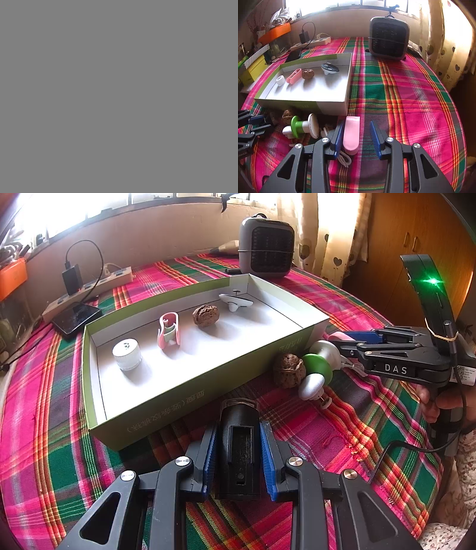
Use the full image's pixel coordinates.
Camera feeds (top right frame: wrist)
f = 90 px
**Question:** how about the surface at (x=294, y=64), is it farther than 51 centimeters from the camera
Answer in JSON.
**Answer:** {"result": false}

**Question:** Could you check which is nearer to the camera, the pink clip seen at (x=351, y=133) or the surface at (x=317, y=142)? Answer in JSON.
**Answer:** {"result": "surface at (x=317, y=142)"}

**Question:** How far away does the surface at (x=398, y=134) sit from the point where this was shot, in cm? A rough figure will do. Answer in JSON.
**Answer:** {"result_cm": 11}

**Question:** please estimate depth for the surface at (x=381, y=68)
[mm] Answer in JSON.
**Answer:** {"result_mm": 218}

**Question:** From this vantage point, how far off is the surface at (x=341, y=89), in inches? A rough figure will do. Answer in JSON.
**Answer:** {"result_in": 7}

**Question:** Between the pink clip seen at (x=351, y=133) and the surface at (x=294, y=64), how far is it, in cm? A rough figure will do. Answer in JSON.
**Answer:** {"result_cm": 25}

